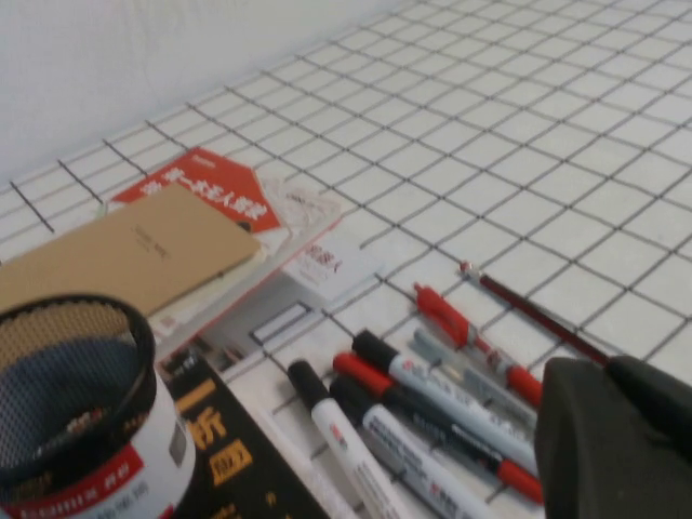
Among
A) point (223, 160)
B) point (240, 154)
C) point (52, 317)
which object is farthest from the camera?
point (240, 154)

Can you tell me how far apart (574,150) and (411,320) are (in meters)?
0.22

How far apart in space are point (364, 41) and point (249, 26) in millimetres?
134

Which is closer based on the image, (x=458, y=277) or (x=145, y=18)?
(x=458, y=277)

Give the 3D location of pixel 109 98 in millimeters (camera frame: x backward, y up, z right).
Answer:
(-655, 166, -235)

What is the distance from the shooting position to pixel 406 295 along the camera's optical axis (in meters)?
0.43

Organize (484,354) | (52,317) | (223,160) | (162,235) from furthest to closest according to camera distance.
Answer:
1. (223,160)
2. (162,235)
3. (484,354)
4. (52,317)

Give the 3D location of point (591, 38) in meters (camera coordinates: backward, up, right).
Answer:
(-0.675, 0.232, 0.248)

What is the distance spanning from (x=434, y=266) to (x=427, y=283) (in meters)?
0.02

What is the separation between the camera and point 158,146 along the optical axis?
64.2 cm

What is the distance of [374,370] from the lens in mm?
372

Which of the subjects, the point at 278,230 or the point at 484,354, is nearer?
the point at 484,354

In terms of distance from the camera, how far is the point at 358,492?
31.9cm

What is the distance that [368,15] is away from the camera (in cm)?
81.4

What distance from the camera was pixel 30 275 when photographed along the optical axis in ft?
1.51

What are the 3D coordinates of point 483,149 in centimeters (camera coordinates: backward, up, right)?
(-54.9, 9.7, 11.3)

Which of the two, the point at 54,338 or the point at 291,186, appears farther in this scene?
the point at 291,186

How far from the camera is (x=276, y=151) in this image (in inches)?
23.64

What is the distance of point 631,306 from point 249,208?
27.5cm

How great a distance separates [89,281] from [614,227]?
35.7 centimetres

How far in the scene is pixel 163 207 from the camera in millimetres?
504

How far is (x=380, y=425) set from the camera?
34.1 cm

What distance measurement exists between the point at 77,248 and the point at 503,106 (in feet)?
1.25
